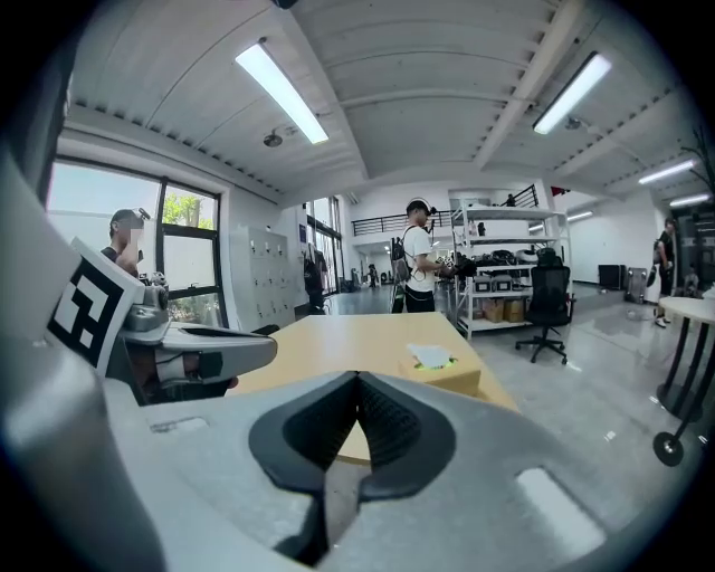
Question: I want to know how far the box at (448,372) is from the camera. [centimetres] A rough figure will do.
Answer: 30cm

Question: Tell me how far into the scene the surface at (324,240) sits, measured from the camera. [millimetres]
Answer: 4738mm

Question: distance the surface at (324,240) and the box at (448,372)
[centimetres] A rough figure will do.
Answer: 483cm

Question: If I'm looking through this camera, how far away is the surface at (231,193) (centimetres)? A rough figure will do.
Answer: 199cm

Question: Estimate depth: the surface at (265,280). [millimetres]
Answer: 2193mm

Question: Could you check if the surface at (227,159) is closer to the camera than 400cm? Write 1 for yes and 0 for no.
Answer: 1

